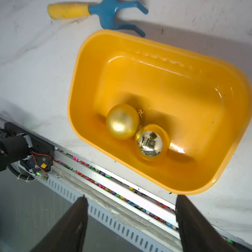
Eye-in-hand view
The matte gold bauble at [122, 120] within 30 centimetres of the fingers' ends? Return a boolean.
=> true
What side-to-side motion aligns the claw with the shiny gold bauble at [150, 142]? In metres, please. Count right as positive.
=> +0.030
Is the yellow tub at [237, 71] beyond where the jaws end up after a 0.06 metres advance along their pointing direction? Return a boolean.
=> true
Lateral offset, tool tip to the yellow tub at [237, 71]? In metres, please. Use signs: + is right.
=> +0.116
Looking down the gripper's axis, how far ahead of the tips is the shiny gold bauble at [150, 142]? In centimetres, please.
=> 13.0
